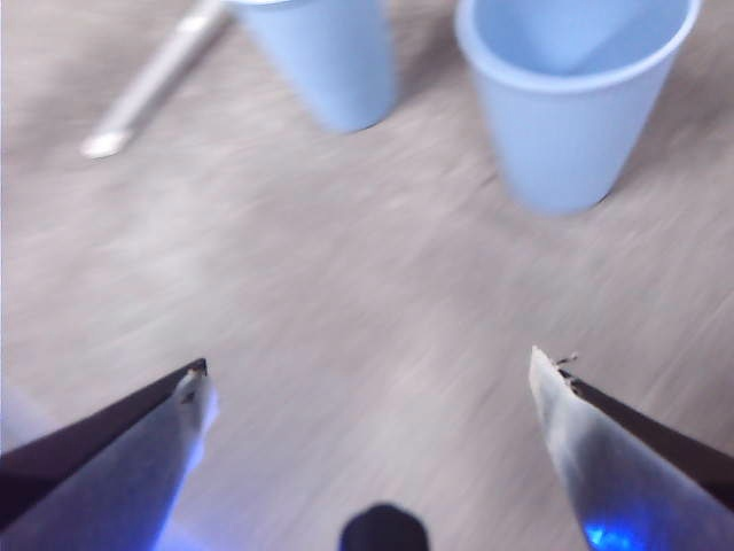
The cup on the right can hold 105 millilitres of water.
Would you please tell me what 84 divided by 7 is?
It is 12
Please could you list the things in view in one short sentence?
There are two light blue cups, a pale rod-like object, two gripper fingers and a dark rounded tip at the bottom edge.
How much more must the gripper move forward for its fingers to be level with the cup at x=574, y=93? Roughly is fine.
about 3 inches
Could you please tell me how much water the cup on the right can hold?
105 millilitres
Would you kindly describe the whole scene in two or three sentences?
Two light blue cups stand on a greyish-brown surface near the top of the view, with a thin, pale, rod-like object to their left. Two gripper fingers reach in from the lower corners, with a blue glow on them. Nothing is held between the fingers.
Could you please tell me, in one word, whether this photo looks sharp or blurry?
Blurry
